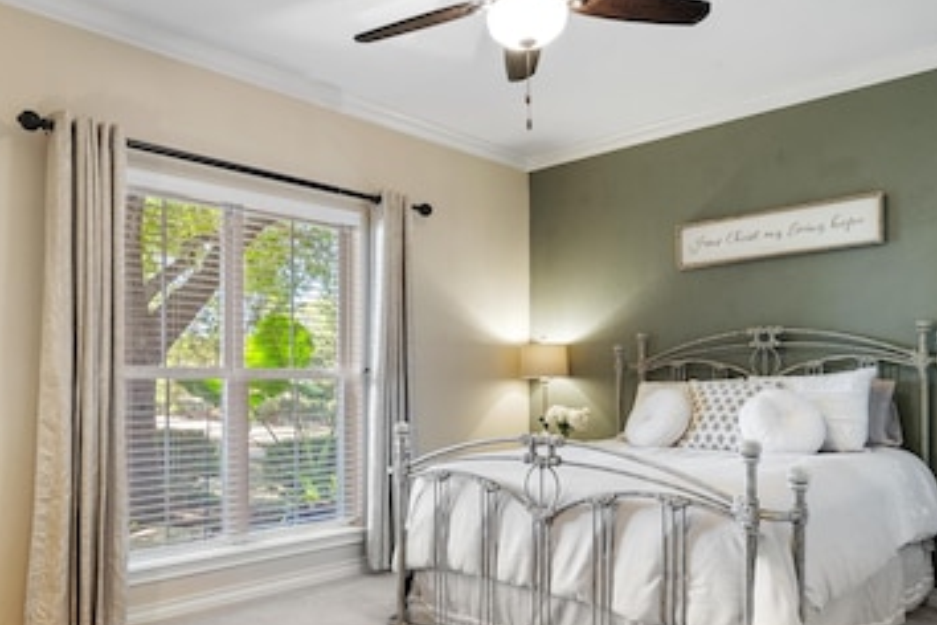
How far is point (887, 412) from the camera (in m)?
3.701
